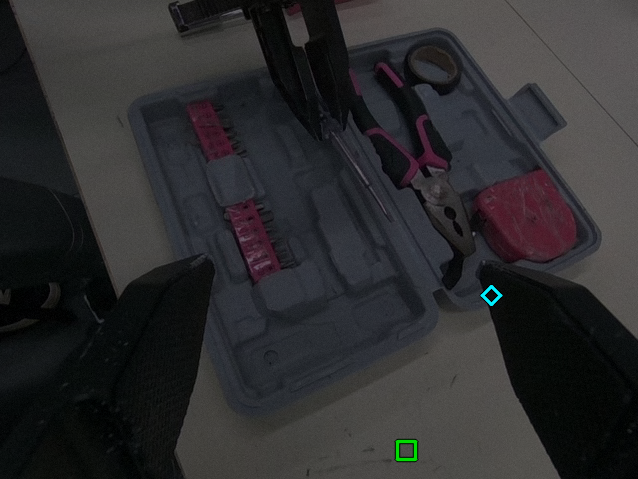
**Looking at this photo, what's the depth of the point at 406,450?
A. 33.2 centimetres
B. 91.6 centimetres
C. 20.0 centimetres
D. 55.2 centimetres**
C.

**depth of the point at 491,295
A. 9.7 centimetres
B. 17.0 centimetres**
A.

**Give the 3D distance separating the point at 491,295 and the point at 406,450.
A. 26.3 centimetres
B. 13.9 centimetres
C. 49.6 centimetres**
B.

